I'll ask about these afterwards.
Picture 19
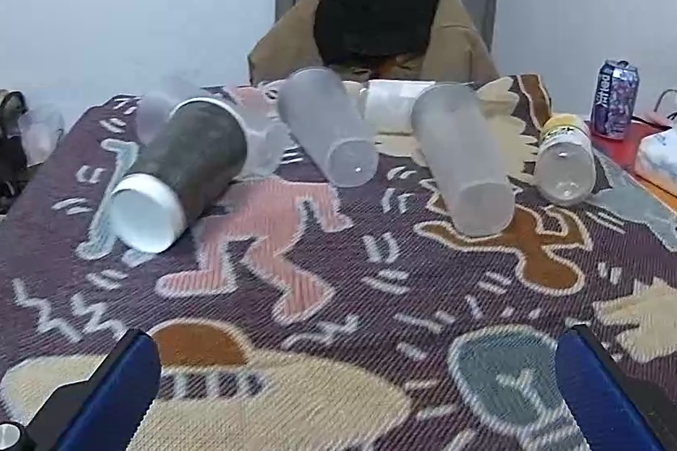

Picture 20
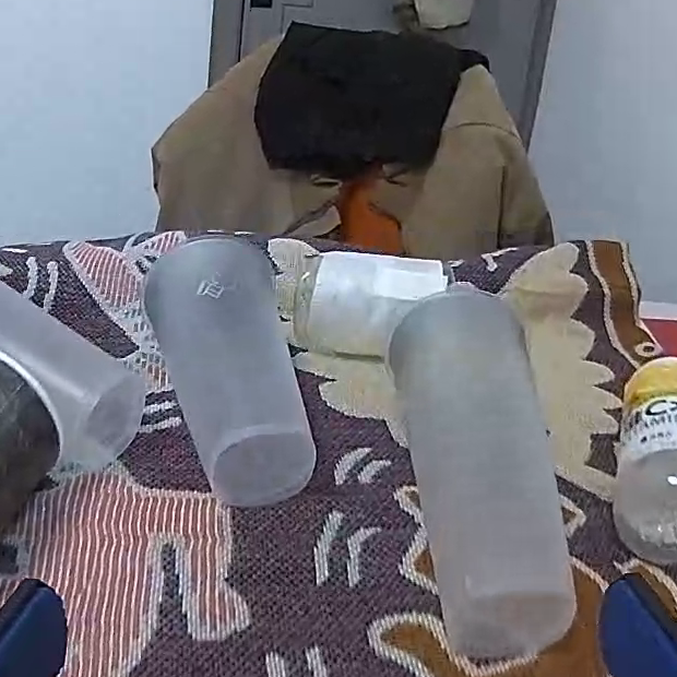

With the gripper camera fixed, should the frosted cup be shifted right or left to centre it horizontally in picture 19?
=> Left.
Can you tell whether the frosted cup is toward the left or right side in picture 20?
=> Left.
